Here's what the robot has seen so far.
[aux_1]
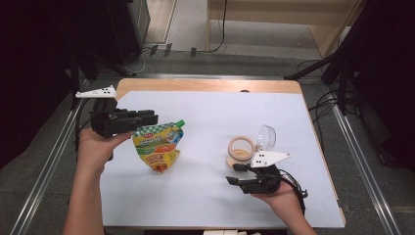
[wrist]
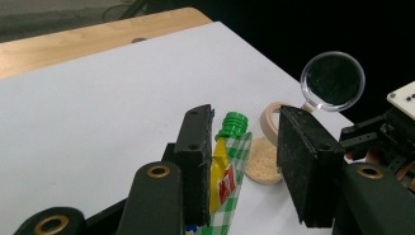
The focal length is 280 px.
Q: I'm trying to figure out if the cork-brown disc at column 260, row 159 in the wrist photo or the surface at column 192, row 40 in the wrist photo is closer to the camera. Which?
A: The cork-brown disc at column 260, row 159 in the wrist photo
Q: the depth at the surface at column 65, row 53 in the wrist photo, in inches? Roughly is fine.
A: 18 inches
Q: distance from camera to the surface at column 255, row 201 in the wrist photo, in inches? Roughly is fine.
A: 14 inches
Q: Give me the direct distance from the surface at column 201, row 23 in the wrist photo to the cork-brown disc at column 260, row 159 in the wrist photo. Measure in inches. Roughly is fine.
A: 17 inches
